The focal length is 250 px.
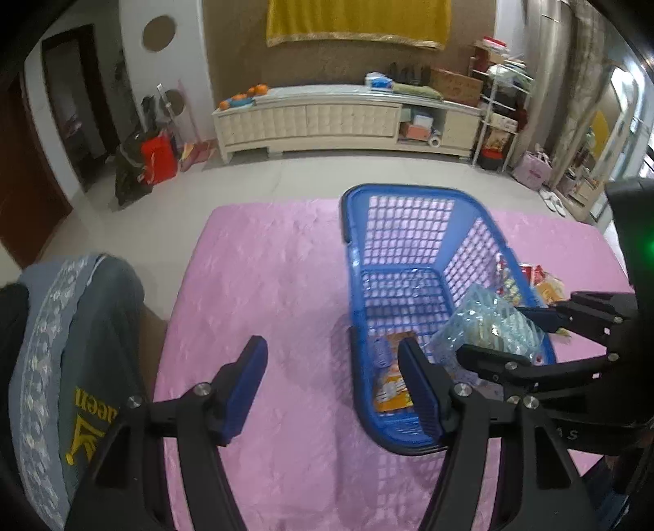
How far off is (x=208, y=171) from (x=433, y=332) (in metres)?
1.604

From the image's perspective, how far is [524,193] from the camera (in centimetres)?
129.3

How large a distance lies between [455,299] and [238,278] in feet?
1.008

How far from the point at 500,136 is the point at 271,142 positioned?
1.517 meters

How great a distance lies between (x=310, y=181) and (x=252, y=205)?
86.8 centimetres

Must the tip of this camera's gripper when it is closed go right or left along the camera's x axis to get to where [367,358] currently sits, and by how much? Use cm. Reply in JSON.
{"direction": "right", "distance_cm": 2.3}

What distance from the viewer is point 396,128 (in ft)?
4.264

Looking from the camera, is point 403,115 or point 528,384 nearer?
point 528,384

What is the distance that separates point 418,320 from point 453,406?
0.796 ft

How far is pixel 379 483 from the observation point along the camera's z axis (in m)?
0.181

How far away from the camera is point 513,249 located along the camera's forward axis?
1.233 feet

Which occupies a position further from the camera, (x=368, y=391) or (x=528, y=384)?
(x=368, y=391)

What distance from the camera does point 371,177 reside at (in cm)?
125.8

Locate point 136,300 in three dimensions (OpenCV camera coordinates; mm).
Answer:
(-460, 63, 455)

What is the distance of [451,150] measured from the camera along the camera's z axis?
140.0 centimetres

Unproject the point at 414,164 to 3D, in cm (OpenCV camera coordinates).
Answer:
(50.5, -66.5, 136.2)

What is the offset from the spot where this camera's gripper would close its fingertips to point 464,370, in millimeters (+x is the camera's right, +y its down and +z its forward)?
(86, 27, 4)

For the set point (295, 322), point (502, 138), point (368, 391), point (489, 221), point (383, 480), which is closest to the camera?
point (368, 391)

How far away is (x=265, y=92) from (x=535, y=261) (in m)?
1.518

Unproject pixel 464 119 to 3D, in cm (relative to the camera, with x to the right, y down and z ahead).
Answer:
(85.2, -98.9, 120.6)

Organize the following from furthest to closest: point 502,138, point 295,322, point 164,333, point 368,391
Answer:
point 502,138, point 164,333, point 295,322, point 368,391

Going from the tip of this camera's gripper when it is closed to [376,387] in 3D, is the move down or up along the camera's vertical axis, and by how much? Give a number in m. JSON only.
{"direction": "down", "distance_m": 0.084}

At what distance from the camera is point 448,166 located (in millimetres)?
1387

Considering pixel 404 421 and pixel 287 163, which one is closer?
pixel 404 421

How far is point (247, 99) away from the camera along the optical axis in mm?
1131

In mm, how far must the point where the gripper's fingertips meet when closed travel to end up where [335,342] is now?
160

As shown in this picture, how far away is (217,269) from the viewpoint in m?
0.351
